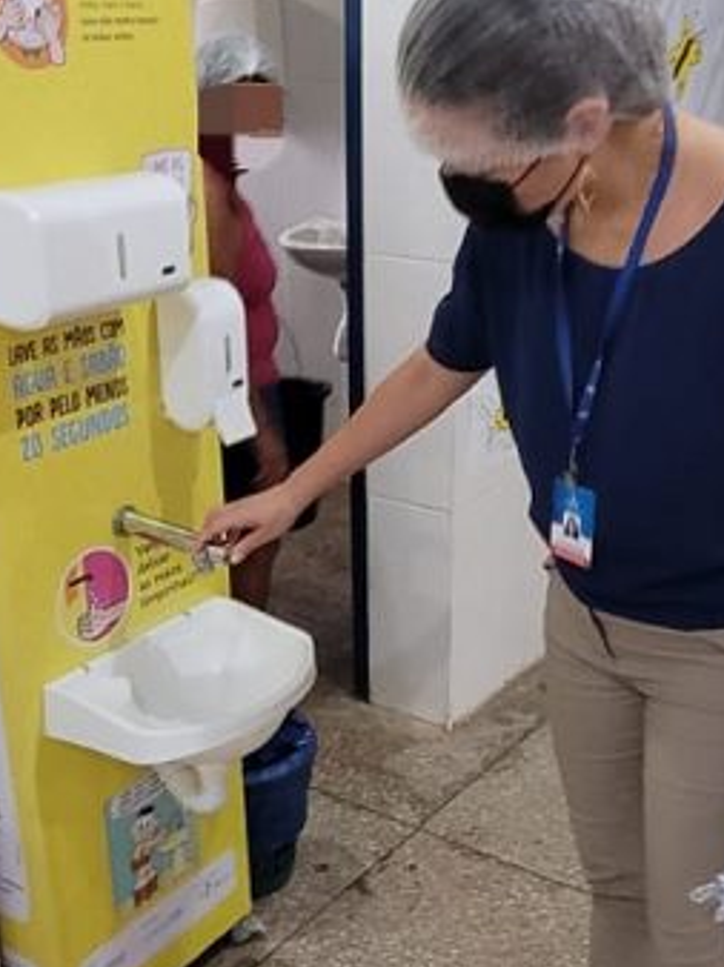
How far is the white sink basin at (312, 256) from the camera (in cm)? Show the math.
Opposite edges: (279, 244), (347, 244)
Real span ~ 19.0 cm
Span in pixels = 347 - 279 = 68 px
Focal length ~ 1340 px
Distance = focal length * real span / span in pixels = 1340 * 19.0 / 68 = 374.4 cm
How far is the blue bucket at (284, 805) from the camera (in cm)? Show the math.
Opposite edges: (289, 714), (264, 900)
Real span ~ 31.2 cm
Span in pixels = sqrt((289 - 264)**2 + (900 - 714)**2) = 188 px
Distance = focal length * real span / span in pixels = 1340 * 31.2 / 188 = 222.4 cm
